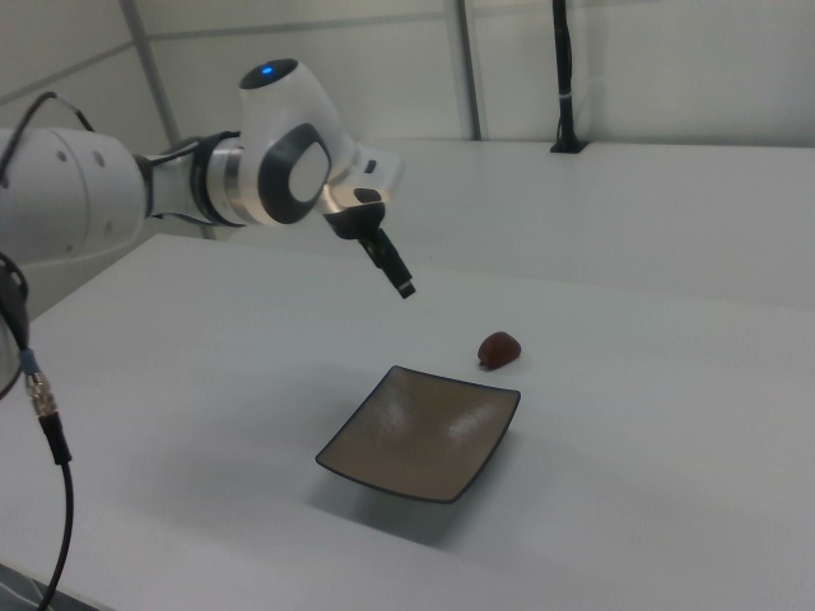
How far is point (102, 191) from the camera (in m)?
0.612
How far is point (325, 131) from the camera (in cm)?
86.0
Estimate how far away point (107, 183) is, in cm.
61.7
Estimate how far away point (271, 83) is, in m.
0.812
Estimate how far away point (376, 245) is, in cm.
97.6
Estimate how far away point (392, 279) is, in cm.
98.2
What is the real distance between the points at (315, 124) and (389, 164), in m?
0.104
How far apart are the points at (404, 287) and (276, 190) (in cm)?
27.3
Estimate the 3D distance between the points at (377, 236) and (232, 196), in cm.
22.0
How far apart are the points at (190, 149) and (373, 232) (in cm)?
24.3
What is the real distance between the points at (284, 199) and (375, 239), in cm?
19.6
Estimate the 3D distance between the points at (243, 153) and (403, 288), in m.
0.302
